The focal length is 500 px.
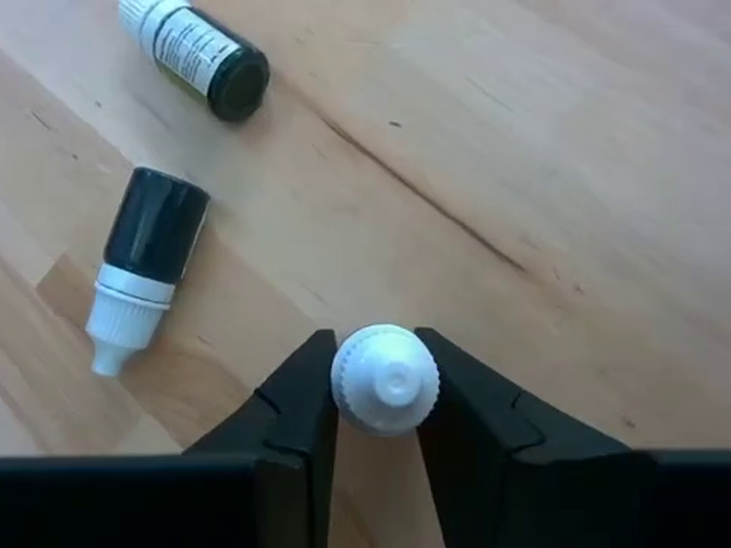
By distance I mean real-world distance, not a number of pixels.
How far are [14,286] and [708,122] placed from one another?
174mm

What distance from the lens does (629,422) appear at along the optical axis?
10.3cm

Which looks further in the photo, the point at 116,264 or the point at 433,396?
the point at 116,264

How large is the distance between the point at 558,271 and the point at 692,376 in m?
0.03

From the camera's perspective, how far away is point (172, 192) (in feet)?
0.36

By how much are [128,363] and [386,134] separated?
0.280 ft

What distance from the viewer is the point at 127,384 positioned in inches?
4.76

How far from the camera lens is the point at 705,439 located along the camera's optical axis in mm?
101

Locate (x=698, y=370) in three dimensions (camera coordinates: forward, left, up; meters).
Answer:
(0.103, -0.067, -0.019)

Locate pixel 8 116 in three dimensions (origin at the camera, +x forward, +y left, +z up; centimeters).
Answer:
(13.7, 10.4, 4.6)

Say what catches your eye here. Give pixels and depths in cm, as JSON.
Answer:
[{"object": "small white-capped bottle", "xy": [384, 375], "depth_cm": 7.8}]

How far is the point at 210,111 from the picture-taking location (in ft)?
0.41

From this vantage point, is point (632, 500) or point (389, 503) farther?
point (389, 503)

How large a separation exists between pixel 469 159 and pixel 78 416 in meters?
0.12

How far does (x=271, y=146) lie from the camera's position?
123 millimetres

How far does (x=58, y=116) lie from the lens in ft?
0.44

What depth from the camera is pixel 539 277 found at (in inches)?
4.32

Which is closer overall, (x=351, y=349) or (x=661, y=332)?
(x=351, y=349)
